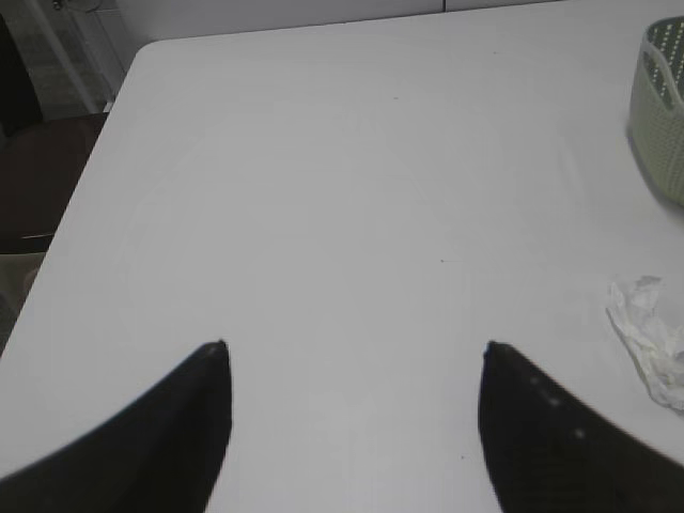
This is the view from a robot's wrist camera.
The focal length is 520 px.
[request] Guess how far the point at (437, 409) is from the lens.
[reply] 28.8cm
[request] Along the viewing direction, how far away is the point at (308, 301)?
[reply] 34.2cm
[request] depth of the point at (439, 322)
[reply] 32.4cm
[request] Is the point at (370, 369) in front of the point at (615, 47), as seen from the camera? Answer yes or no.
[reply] yes
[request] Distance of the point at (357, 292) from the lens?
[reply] 34.4cm
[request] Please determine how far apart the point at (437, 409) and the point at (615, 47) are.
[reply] 41.9cm
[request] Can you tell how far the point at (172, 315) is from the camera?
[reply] 34.5cm
